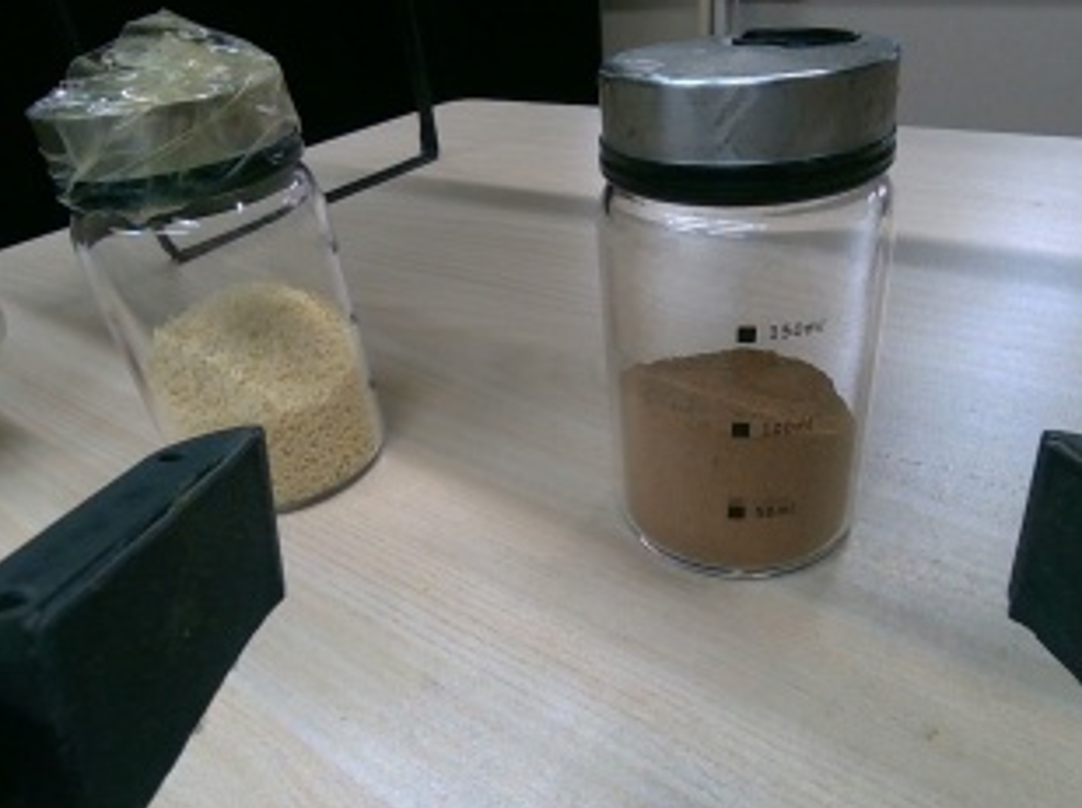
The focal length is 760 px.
Tell me the coordinates of the salt jar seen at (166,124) in the camera's frame of reference, where the axes are x right, y down, z forward, in m.
(-0.083, -0.058, 0.157)
Give the silver lid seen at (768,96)'s coordinates in the camera frame, in m, with axes x right, y down, z forward.
(0.032, -0.048, 0.120)
